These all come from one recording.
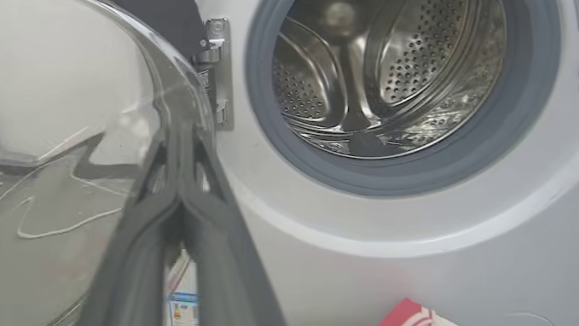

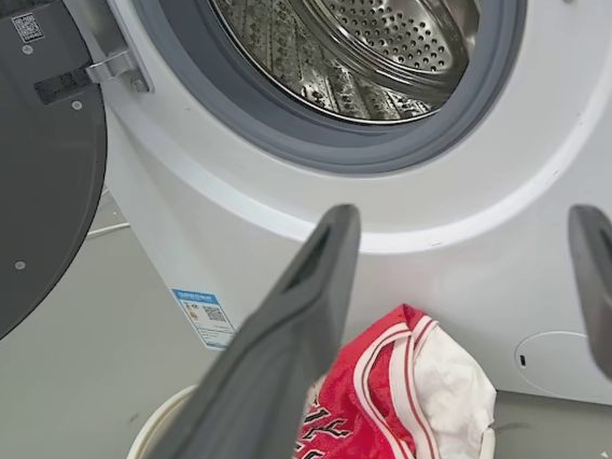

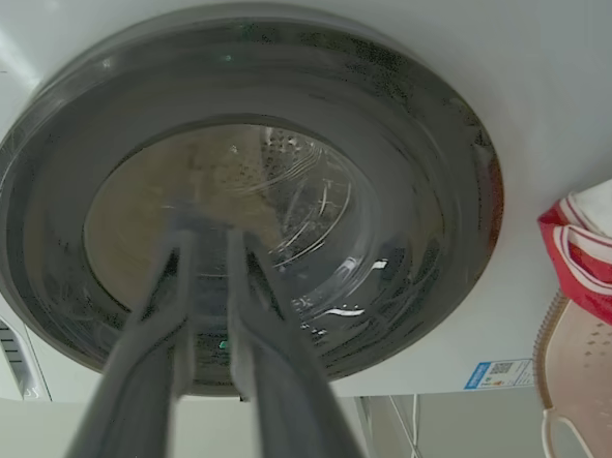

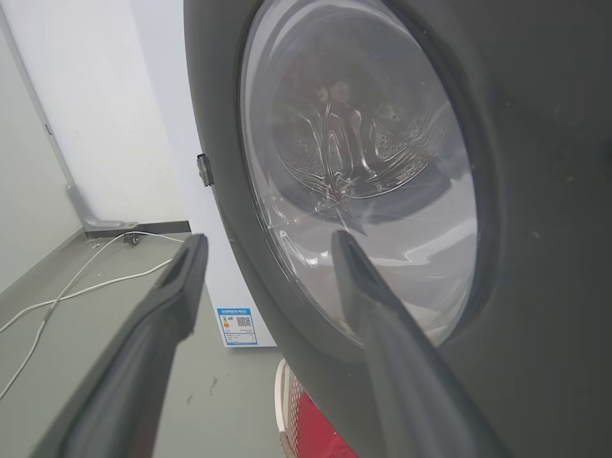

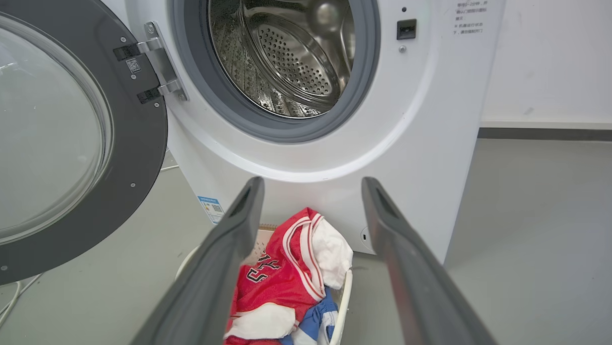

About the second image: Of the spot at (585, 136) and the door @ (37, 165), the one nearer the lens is the spot at (585, 136).
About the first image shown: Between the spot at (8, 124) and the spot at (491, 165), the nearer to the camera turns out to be the spot at (8, 124).
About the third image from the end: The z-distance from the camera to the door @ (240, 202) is 0.554 m.
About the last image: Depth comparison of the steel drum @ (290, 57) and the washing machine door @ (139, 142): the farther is the steel drum.
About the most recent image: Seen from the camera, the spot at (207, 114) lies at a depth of 0.500 m.
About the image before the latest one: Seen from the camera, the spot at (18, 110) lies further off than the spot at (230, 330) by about 0.234 m.
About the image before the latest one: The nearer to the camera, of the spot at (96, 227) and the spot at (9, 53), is the spot at (9, 53).
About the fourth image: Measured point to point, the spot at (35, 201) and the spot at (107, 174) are 0.243 m apart.
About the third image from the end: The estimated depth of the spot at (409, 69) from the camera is 0.382 m.
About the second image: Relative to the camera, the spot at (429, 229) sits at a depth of 0.497 m.
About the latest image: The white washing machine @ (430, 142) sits 0.356 m from the camera.
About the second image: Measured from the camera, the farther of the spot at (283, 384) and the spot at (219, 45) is the spot at (219, 45).
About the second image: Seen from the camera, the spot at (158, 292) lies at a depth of 1.027 m.
